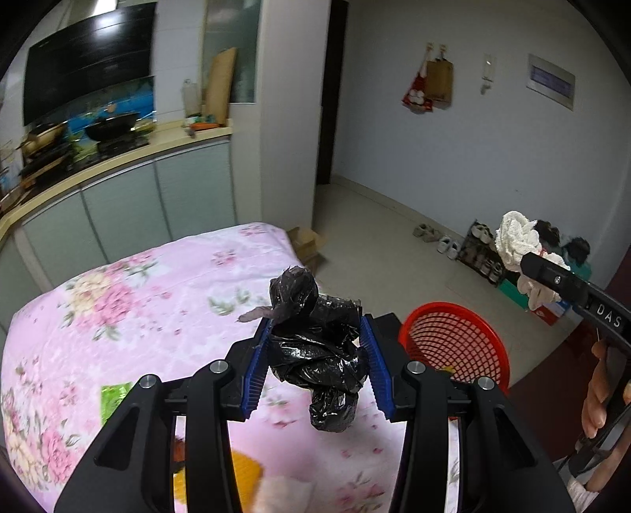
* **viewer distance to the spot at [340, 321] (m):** 0.11
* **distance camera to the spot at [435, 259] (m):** 1.59
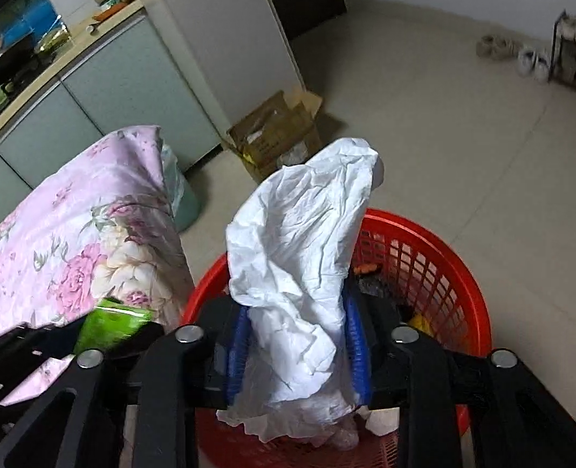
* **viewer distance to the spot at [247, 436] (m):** 0.20
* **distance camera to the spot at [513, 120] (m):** 0.99
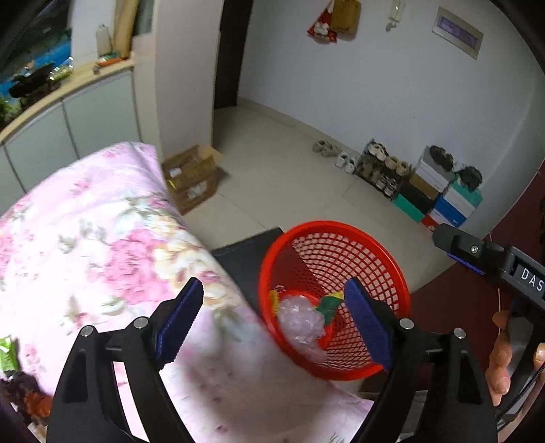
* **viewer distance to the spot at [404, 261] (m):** 1.14
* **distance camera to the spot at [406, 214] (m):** 1.44
